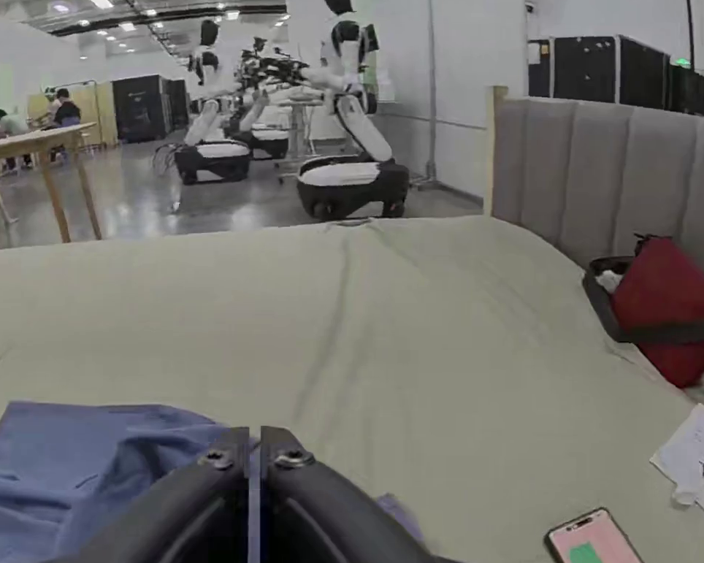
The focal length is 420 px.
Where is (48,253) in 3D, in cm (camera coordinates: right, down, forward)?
(-77.7, -6.5, 87.0)

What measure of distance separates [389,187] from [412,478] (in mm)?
2295

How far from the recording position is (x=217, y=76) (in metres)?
3.24

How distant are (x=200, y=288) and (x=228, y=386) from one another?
0.30 metres

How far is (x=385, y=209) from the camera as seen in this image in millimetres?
2613

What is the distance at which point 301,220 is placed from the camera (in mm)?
2679

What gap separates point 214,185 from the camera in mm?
3661

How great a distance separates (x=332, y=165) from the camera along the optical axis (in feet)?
8.37

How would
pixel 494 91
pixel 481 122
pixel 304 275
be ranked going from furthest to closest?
pixel 481 122 → pixel 494 91 → pixel 304 275

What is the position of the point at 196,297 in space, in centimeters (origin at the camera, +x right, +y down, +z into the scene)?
(-27.5, 3.1, 70.3)

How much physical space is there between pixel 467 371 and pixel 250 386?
0.28 meters

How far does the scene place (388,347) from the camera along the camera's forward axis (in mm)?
591

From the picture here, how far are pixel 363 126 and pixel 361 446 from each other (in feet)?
7.79

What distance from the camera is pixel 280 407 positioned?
0.47 meters

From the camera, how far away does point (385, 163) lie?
8.526ft

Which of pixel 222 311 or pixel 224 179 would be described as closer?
pixel 222 311

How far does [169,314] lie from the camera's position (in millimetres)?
642

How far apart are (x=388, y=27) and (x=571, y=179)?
132.72 inches

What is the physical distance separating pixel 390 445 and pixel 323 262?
505mm

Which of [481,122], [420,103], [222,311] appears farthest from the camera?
[420,103]

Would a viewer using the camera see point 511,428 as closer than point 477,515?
No

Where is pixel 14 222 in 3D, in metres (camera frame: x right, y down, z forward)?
(-2.909, -0.497, 2.747)

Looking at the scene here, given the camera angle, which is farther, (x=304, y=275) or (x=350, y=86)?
(x=350, y=86)
